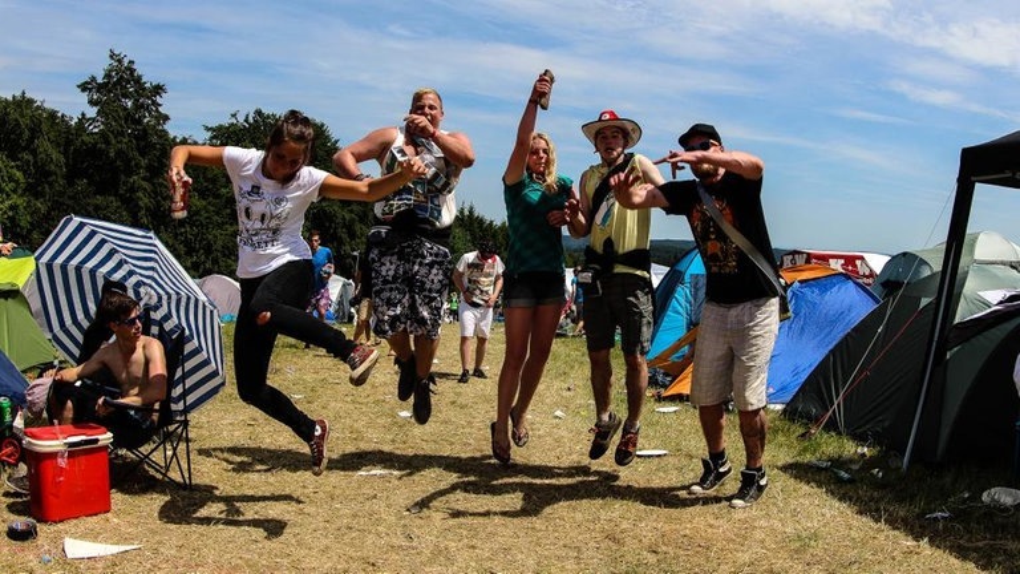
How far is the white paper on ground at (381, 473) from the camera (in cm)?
615.2
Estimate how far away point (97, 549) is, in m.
4.27
